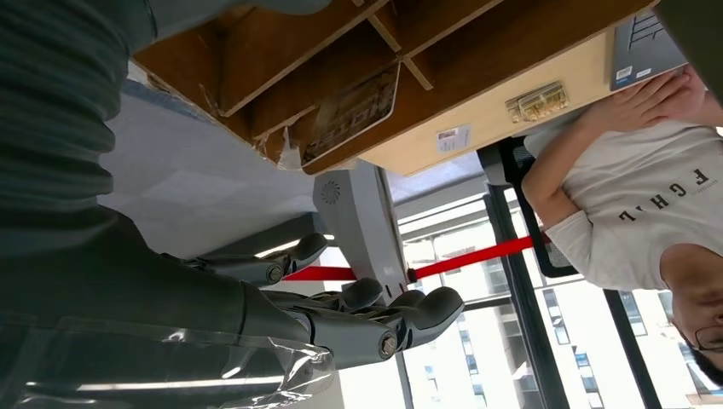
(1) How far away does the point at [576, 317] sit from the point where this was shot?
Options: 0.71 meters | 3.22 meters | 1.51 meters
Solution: 3.22 meters
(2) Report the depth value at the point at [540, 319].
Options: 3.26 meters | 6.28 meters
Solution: 3.26 meters
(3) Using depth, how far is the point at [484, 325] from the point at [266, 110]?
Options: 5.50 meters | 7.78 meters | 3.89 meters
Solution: 3.89 meters
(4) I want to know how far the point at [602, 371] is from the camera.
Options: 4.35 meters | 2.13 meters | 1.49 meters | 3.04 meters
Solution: 3.04 meters
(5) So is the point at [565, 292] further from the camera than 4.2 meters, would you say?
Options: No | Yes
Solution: No
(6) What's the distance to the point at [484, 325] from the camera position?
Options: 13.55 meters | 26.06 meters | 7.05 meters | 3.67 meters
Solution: 3.67 meters
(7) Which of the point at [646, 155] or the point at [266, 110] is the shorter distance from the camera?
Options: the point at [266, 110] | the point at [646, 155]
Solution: the point at [266, 110]
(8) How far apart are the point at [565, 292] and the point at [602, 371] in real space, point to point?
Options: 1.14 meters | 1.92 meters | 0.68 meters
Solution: 0.68 meters
